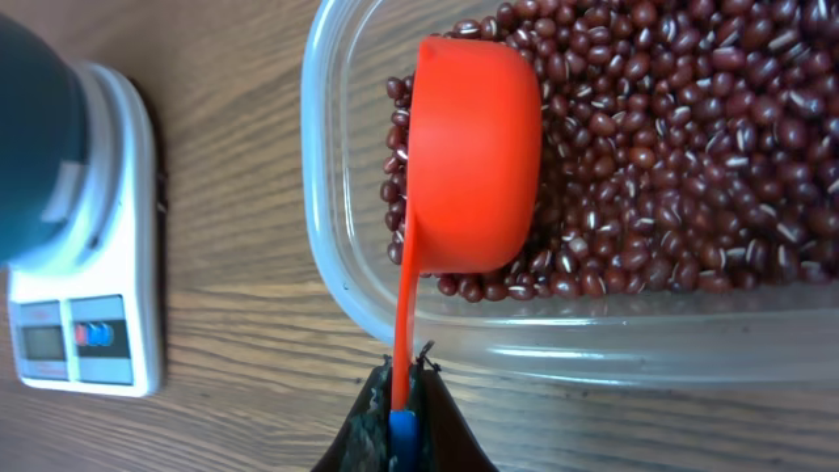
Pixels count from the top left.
Input: The white scale near column 83, row 282 is the goal; which way does the orange scoop near column 476, row 109 move relative to the camera: farther or closer?
Output: farther
Input: Quick one: is the white scale near column 83, row 282 right or left of the gripper in the frame?
Output: left
Input: In this photo, with respect to the orange scoop near column 476, row 109, does the white scale near column 83, row 282 appear left or right?
Output: left
Input: If the robot picked up the white scale near column 83, row 282 and carried it over to the orange scoop near column 476, row 109, would it move up or down in the image?
Output: up
